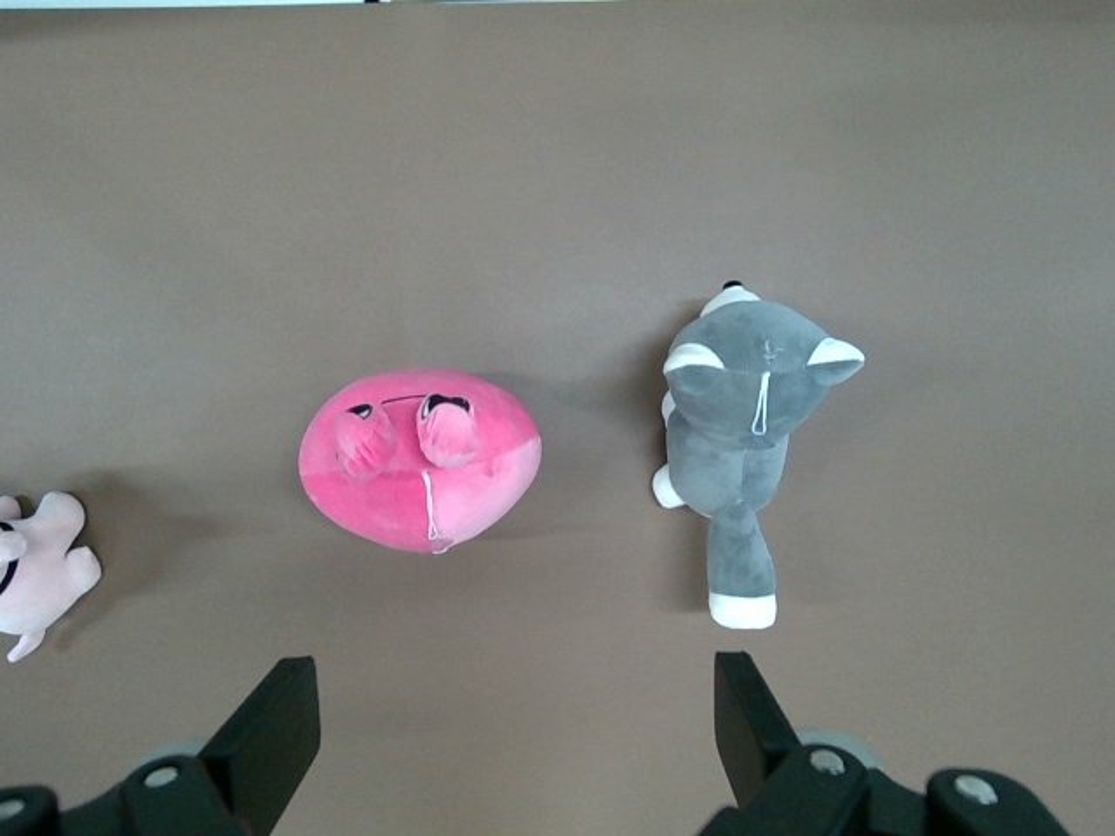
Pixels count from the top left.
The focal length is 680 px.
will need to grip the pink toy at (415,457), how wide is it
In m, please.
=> roughly 0.170 metres
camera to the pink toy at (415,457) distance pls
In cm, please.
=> roughly 46.9 centimetres
